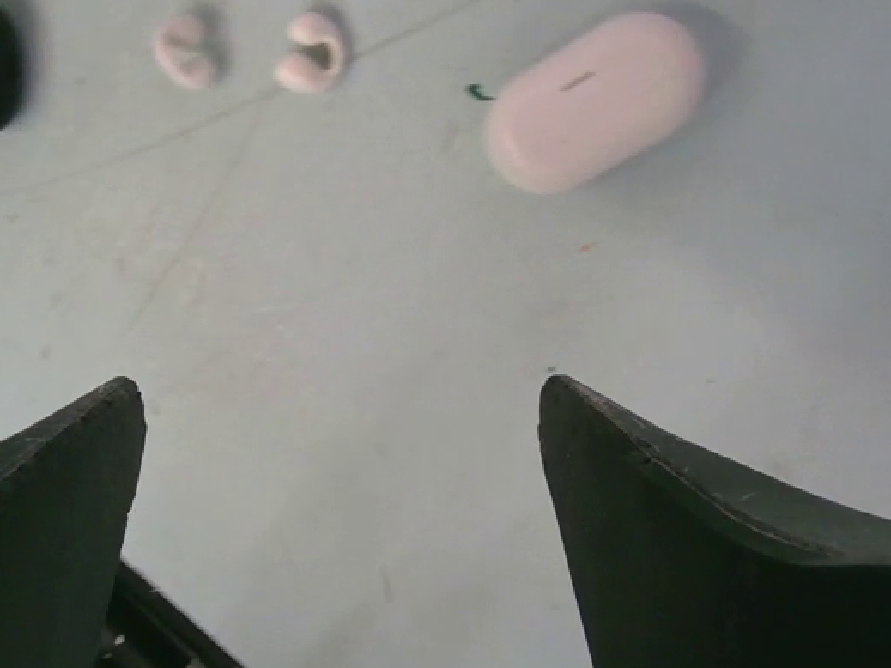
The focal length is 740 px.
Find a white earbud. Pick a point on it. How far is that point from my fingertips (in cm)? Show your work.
Where the fingertips would meet: at (337, 390), depth ≈ 14.9 cm
White earbud: at (311, 67), depth ≈ 25.7 cm
Ahead = object depth - fingertip depth = 25.7 - 14.9 = 10.8 cm
Right of the fingertips ≈ -1.0 cm
Down from the fingertips ≈ -9.9 cm
Distance = sqrt(ahead^2 + right^2 + down^2) = sqrt(10.8^2 + (-1.0)^2 + (-9.9)^2) = 14.7 cm
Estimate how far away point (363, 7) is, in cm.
25.9
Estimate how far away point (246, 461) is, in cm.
30.4
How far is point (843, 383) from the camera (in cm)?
23.0
